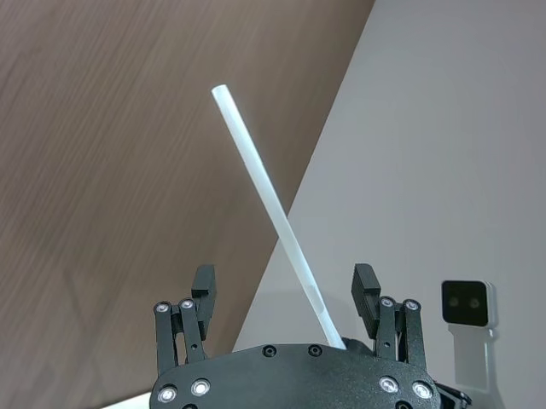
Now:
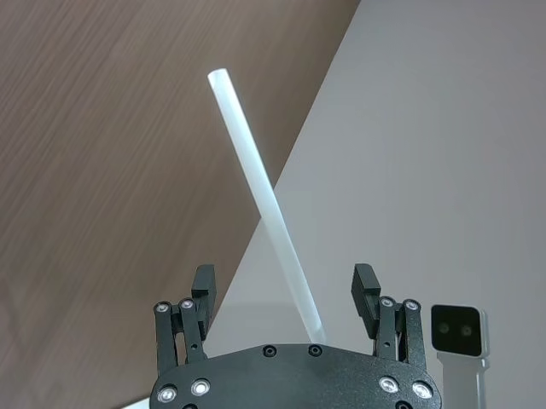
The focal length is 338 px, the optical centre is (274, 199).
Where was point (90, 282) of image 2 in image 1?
[135, 273]
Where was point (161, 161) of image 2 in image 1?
[191, 163]
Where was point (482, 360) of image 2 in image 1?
[489, 330]
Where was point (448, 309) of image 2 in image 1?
[457, 284]
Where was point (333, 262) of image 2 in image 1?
[359, 253]
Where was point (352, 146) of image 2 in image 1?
[373, 141]
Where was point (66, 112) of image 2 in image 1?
[109, 125]
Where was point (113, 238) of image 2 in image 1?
[152, 233]
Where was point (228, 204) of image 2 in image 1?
[255, 201]
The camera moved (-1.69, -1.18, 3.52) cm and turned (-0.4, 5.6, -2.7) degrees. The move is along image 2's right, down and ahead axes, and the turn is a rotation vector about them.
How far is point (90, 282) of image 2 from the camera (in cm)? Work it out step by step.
In image 1: (135, 273)
Lens distortion: small
With the camera's turn undone = (135, 273) rotated by (0.4, -5.6, 2.7) degrees = (91, 266)
Shift in y = 266 − 282 = -16 px
Pixels from centre = 266 − 199 = 67 px
Depth = (focal length × move down − pixels from centre × move ahead) / shift = (338 × (-1.18) − 67 × 3.52) / (-16) = (-398.84 − 235.84) / (-16) = -634.68 / (-16) = 39.7 cm
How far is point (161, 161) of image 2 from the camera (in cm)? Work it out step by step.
In image 1: (191, 163)
Lens distortion: small
With the camera's turn undone = (191, 163) rotated by (0.4, -5.6, 2.7) degrees = (157, 155)
Shift in y = 155 − 161 = -6 px, too small to triangulate
Depth by eye ≈ 43.1 cm
